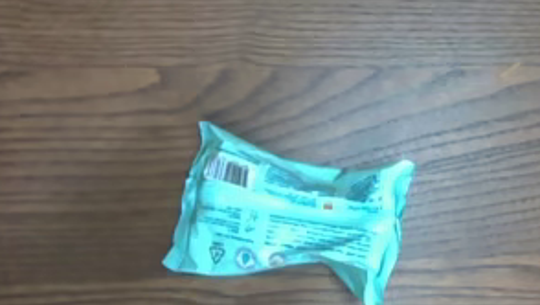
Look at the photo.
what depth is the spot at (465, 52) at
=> The camera is 366 mm from the spot at (465, 52).
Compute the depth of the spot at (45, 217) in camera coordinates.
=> I'd say 363 mm.
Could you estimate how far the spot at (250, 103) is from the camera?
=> The camera is 366 mm from the spot at (250, 103).
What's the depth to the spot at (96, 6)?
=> Looks like 373 mm.
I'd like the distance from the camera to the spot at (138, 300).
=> About 358 mm.
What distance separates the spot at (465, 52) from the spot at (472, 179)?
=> They're about 81 mm apart.
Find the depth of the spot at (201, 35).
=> 371 mm.
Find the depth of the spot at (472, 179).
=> Roughly 359 mm from the viewpoint.
